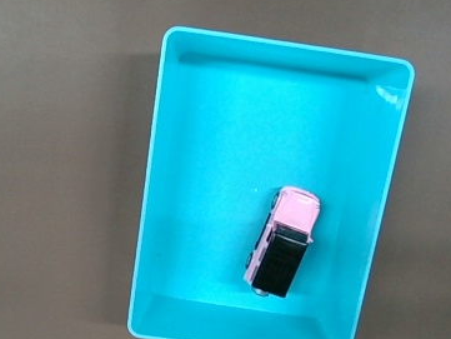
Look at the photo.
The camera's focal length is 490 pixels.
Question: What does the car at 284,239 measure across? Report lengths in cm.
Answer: Something like 5.5 cm.

